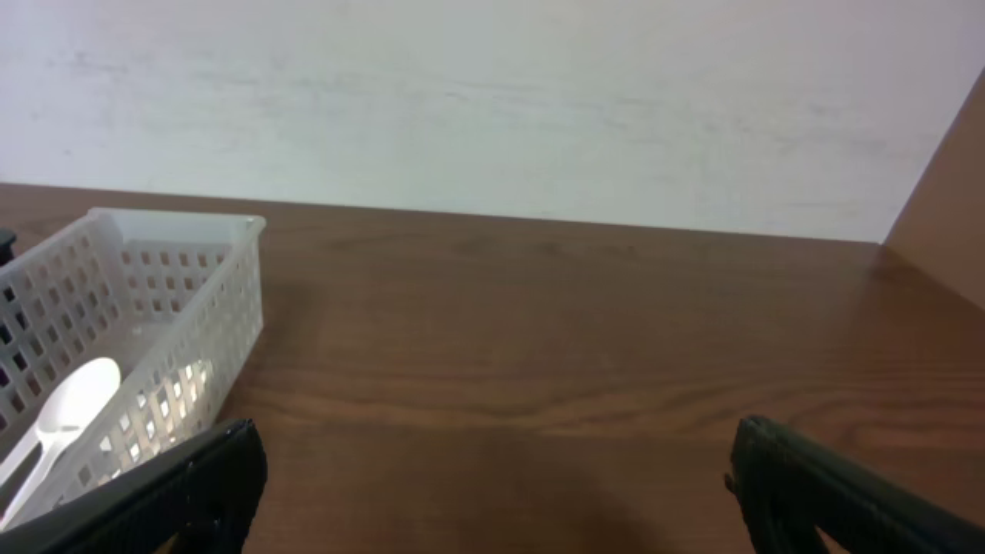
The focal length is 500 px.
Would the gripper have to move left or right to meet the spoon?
Left.
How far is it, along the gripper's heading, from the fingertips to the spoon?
167 millimetres.
